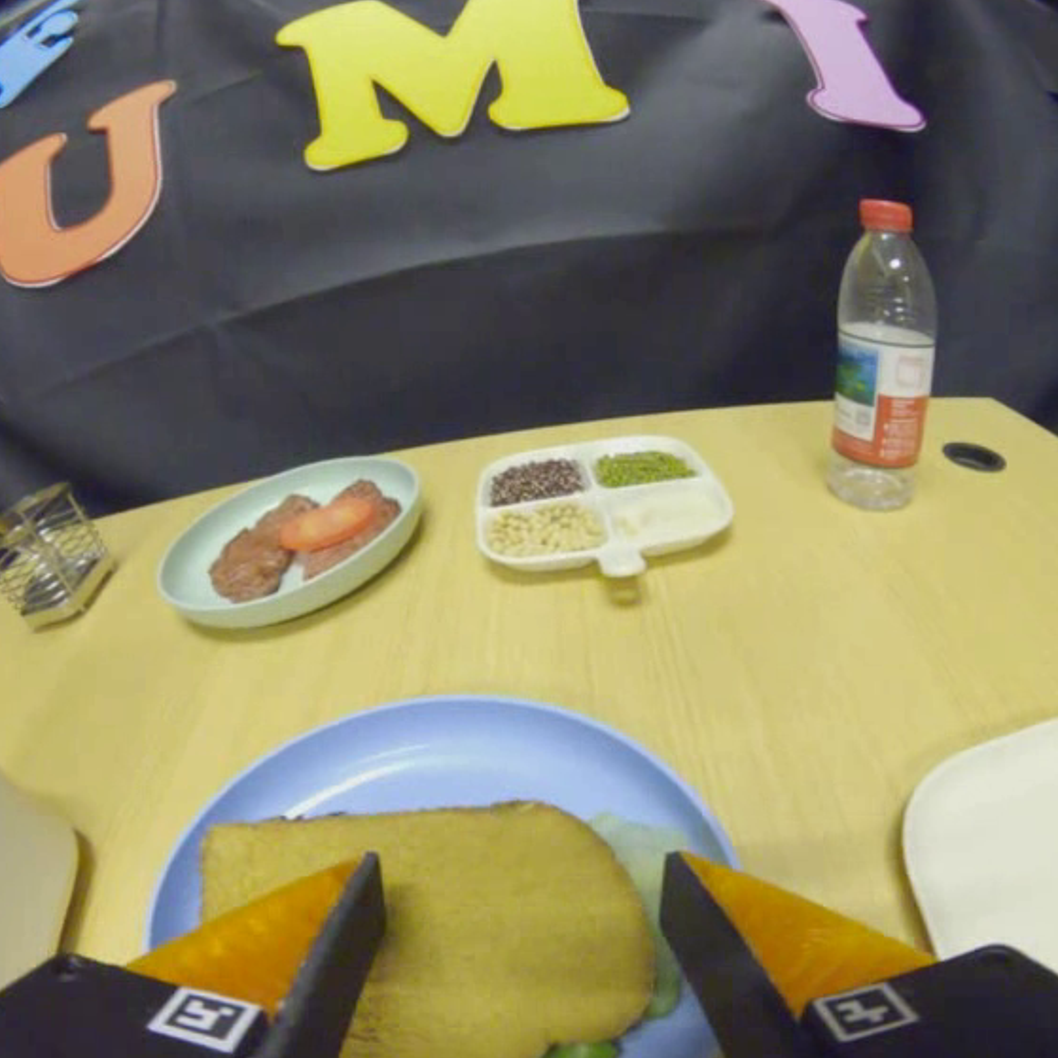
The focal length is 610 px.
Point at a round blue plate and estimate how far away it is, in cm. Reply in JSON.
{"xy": [432, 752], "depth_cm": 23.7}
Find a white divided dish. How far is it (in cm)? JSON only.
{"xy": [650, 519], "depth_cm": 37.4}
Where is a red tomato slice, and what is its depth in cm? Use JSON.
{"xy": [332, 519], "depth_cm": 42.0}
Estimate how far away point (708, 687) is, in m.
0.268
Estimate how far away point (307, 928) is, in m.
0.100
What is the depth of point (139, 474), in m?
0.657
